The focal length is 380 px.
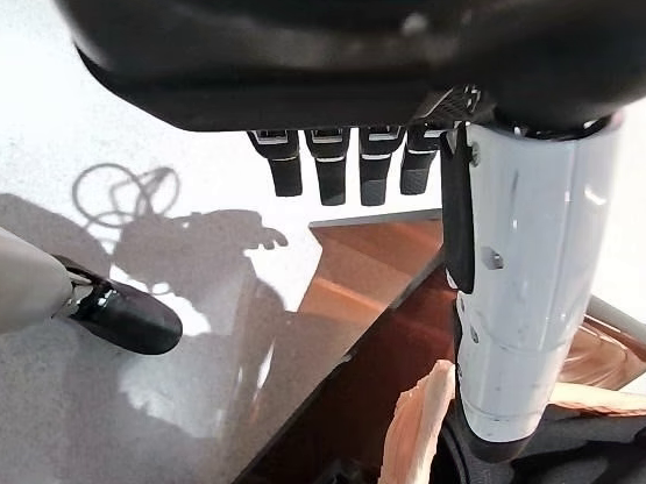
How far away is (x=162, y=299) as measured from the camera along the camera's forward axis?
510mm

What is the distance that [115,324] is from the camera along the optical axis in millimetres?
439

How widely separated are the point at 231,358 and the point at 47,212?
0.289 m

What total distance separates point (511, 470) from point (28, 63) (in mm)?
637

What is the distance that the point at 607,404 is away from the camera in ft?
0.679

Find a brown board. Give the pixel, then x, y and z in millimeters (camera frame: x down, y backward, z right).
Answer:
(353, 291), at (81, -612, 50)

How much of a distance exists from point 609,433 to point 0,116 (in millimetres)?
652

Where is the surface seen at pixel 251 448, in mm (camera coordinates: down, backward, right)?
(281, -531, -95)

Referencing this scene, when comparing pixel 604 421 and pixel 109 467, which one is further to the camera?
pixel 109 467

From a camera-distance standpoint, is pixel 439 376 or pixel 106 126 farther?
pixel 106 126

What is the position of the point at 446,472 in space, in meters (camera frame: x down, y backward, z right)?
(0.104, -0.170, 0.056)

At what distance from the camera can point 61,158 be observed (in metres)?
0.483

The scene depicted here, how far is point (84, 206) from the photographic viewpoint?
1.597 feet

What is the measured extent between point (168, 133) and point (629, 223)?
1177 mm

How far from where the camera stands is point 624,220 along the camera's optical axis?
987 mm

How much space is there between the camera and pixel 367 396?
0.292m

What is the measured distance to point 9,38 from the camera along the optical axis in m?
0.473
